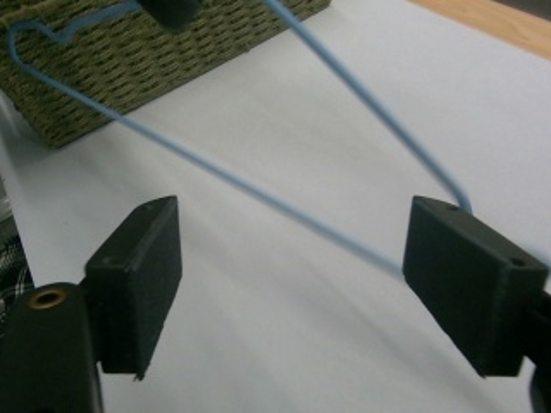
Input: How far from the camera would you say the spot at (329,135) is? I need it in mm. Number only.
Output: 345
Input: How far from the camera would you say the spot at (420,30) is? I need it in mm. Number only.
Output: 424
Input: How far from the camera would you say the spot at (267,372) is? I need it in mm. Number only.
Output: 233
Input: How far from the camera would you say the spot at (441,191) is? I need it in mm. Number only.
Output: 298
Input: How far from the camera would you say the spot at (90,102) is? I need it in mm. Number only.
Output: 354
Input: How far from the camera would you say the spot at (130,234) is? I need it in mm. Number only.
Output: 80
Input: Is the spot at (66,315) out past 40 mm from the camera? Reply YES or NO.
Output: YES.
